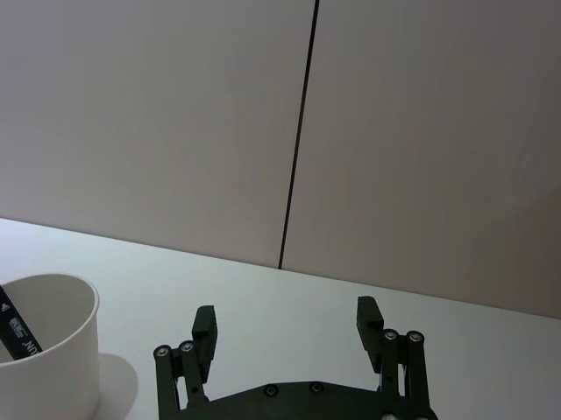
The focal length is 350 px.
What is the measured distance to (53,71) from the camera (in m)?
0.412

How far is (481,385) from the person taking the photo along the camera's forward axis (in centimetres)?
35.9

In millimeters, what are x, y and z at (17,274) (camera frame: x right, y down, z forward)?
(-324, 79, 423)

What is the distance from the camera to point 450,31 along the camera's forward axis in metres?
0.328

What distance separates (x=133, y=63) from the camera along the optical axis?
39.3 centimetres

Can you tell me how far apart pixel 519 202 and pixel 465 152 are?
0.090 metres

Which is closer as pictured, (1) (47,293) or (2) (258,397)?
(2) (258,397)

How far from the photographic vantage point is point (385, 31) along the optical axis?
33.8 centimetres

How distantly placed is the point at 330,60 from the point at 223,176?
18.7 cm

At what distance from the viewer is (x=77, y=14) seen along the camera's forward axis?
0.378 m

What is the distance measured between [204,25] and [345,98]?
0.168m

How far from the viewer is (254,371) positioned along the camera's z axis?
342mm

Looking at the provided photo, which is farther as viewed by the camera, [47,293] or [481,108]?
[481,108]

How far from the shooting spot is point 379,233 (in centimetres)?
43.8

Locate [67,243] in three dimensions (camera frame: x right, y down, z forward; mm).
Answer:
(-300, 47, 485)

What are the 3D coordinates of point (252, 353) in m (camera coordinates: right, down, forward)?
(-0.028, 0.149, 0.359)

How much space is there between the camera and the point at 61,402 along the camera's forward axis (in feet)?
0.825

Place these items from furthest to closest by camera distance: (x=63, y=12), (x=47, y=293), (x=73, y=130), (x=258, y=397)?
(x=73, y=130) > (x=63, y=12) > (x=47, y=293) > (x=258, y=397)

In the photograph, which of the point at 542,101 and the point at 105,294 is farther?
the point at 105,294

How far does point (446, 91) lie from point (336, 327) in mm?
285

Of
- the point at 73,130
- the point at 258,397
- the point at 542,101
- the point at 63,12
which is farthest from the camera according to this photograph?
the point at 73,130

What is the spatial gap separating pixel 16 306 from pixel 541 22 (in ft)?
1.667

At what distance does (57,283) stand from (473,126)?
420 millimetres
